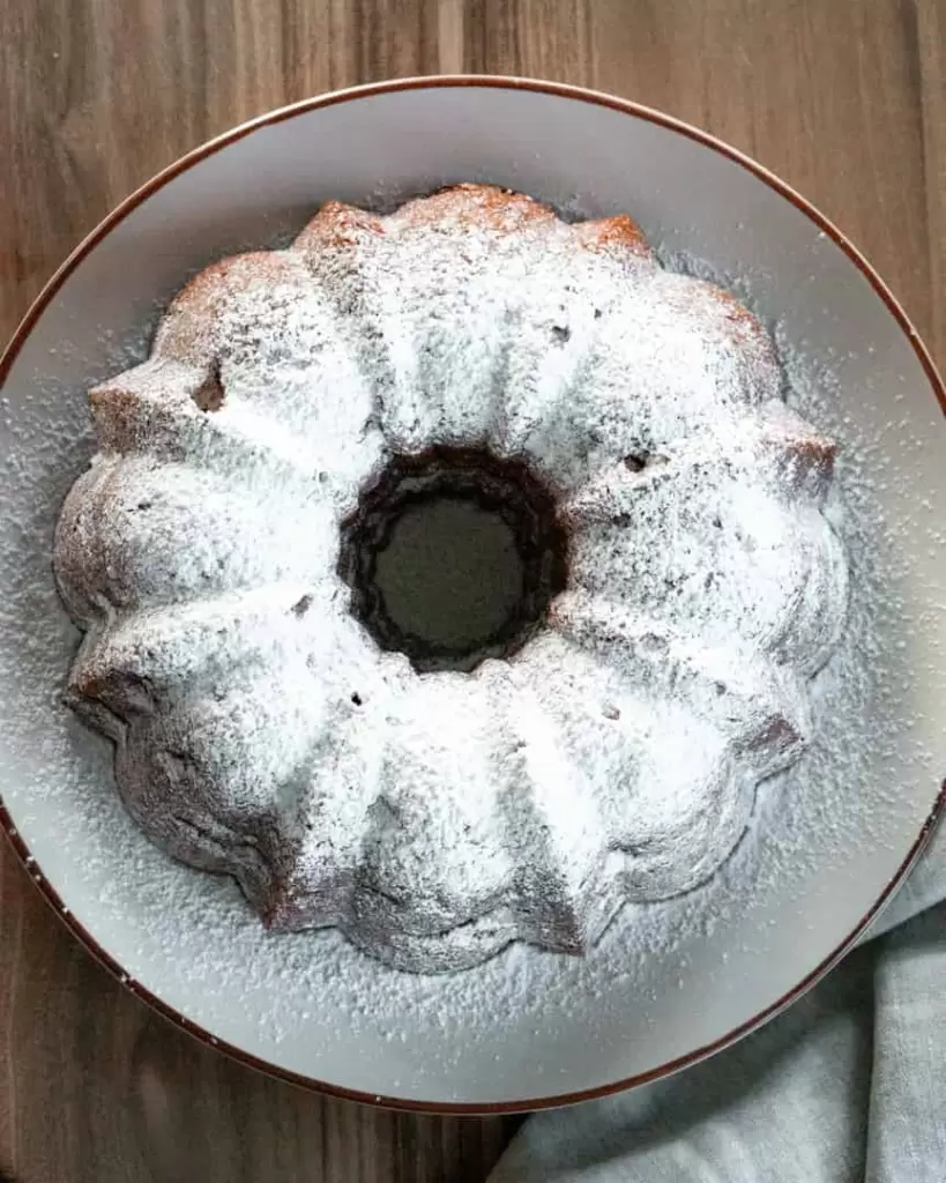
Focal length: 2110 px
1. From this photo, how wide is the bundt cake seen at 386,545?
24.5 cm
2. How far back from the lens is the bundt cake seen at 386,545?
70.6 cm
